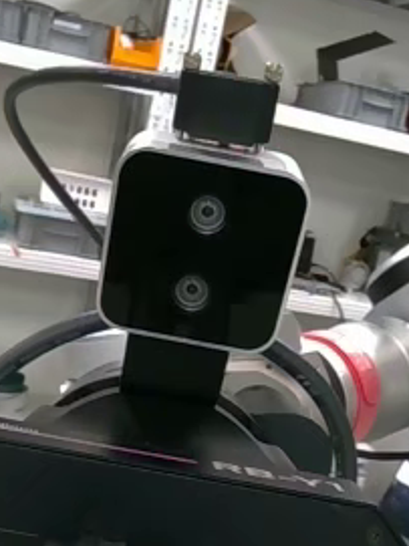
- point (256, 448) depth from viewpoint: 19.9 centimetres
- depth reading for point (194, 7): 255.7 centimetres
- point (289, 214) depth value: 18.3 centimetres
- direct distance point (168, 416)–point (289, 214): 6.5 centimetres
